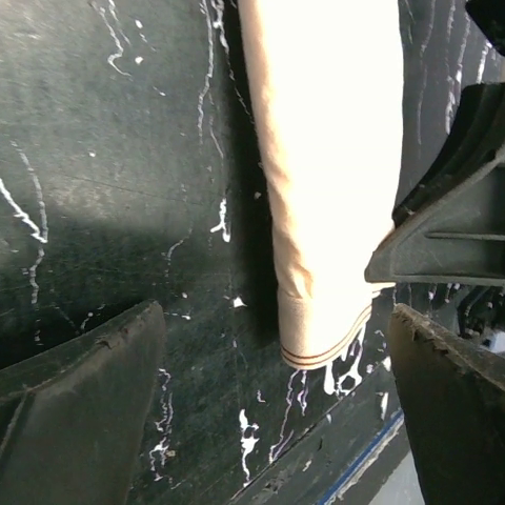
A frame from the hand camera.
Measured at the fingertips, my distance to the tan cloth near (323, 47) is 9.1 centimetres.
